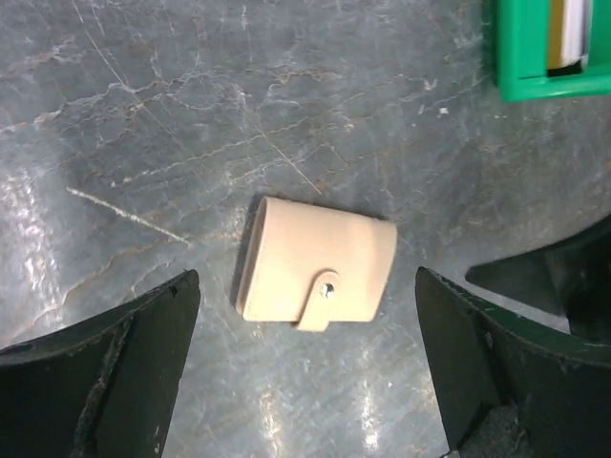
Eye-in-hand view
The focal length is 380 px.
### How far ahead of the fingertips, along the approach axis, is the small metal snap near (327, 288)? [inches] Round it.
approx. 2in

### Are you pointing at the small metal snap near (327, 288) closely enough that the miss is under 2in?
nope

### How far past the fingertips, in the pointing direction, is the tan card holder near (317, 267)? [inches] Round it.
approx. 2in

